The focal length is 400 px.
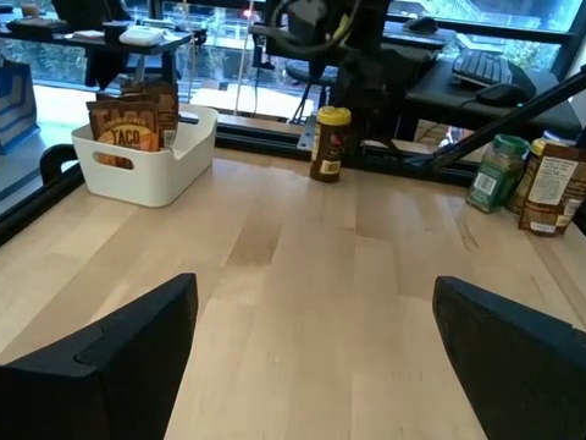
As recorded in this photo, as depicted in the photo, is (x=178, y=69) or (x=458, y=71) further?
(x=178, y=69)

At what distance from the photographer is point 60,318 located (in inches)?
13.36

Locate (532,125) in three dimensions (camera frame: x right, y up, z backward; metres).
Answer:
(0.503, 0.199, -0.857)

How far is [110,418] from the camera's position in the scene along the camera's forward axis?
0.06 meters

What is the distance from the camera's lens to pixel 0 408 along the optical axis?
39mm

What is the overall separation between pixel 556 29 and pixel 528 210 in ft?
12.04

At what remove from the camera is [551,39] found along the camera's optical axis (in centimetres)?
338.8

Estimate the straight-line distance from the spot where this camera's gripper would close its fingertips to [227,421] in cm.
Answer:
22.0

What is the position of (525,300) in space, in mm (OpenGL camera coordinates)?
(252, -87, -442)

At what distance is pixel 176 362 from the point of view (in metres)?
0.09

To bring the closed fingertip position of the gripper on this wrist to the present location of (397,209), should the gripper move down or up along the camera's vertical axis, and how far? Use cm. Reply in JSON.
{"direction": "up", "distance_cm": 3.5}

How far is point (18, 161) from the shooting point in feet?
7.80

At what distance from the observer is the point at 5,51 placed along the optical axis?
2467 mm

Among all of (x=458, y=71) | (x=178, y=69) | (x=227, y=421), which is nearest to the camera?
(x=227, y=421)

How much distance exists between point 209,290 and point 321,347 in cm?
12.5

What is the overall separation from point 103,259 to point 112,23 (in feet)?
6.30

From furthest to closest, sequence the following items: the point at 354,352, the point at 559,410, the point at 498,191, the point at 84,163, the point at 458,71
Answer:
the point at 458,71
the point at 498,191
the point at 84,163
the point at 354,352
the point at 559,410

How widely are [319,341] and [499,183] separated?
382 mm

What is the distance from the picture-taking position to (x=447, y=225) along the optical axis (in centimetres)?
55.7

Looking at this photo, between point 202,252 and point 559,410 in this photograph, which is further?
point 202,252

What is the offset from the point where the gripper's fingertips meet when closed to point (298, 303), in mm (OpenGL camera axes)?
(1, -63, -284)

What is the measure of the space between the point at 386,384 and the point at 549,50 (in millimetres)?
4064

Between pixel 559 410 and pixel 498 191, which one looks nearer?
pixel 559 410

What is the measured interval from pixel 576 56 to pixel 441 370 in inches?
157.19

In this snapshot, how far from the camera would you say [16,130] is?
2.50 m

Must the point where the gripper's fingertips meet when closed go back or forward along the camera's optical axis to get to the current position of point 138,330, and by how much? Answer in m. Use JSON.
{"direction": "back", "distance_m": 0.040}

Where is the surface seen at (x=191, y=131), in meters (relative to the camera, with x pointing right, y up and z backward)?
(-0.163, 0.141, -0.622)
